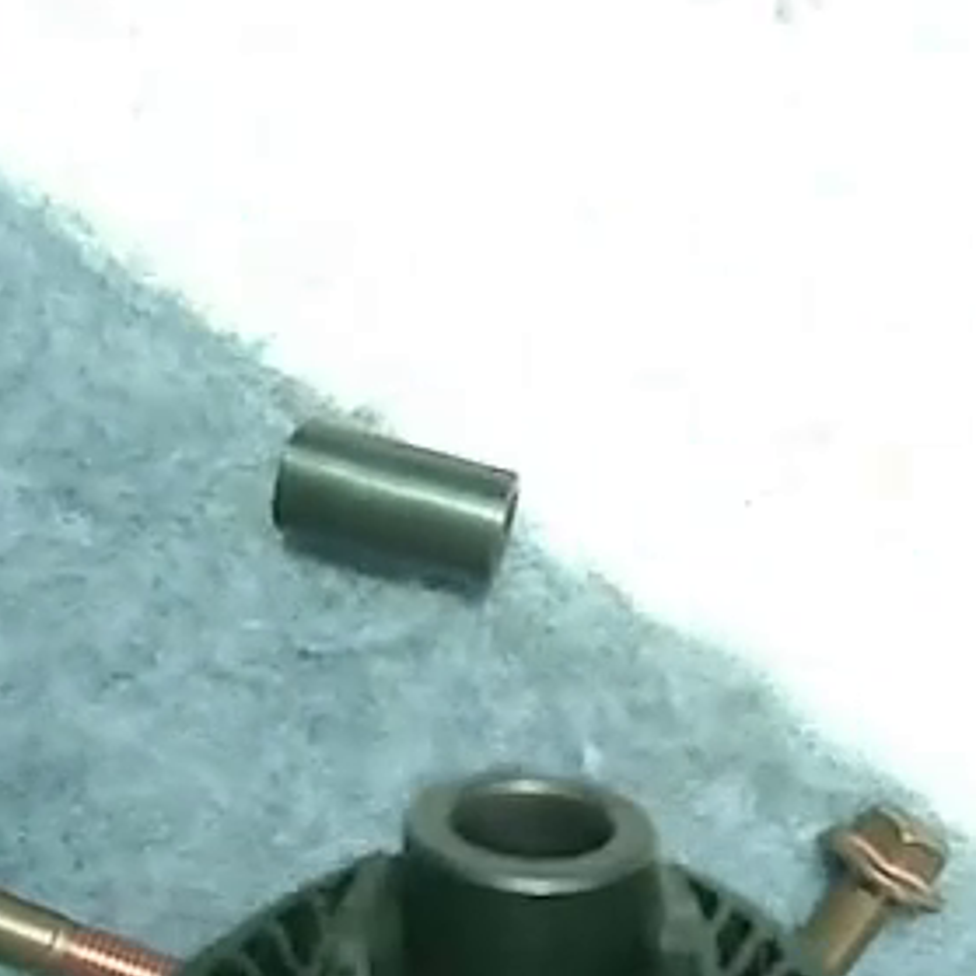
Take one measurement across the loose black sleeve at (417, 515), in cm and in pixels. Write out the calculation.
Real span ≈ 3.6 cm
Edges: (277, 474), (509, 542)
Apparent span = √((509 − 277)² + (542 − 474)²) = 242 px
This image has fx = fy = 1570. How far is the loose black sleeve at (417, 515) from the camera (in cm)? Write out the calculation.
Depth = focal length × real span ÷ apparent span = 1570 × 3.6 ÷ 242 = 23.4 cm
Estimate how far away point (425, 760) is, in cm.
25.3
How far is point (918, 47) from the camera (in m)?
0.238
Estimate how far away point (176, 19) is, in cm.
24.3
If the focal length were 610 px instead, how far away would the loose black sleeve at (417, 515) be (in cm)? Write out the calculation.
Depth = focal length × real span ÷ apparent span = 610 × 3.6 ÷ 242 = 9.1 cm
